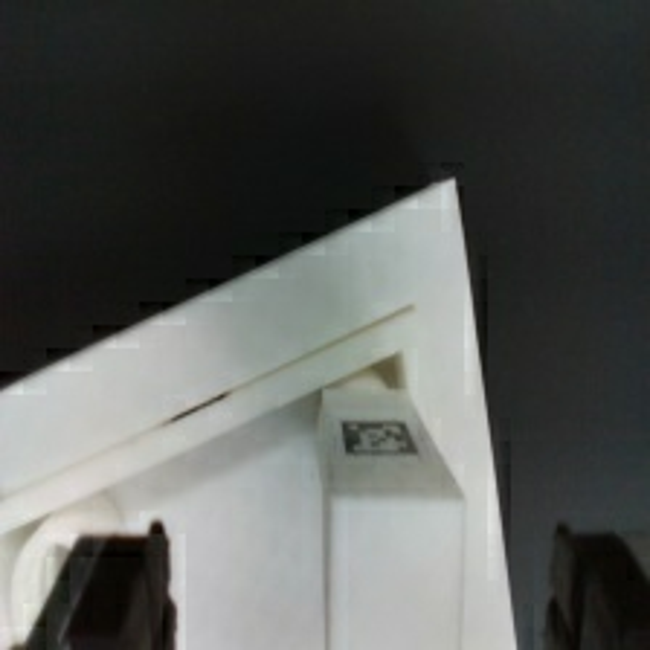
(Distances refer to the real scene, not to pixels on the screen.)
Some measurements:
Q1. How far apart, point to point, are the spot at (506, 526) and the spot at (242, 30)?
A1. In the real scene, the spot at (506, 526) and the spot at (242, 30) are separated by 16.1 centimetres, point to point.

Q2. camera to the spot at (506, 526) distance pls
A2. From where the picture was taken, the spot at (506, 526) is about 20.0 centimetres away.

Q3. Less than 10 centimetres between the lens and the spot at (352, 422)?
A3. no

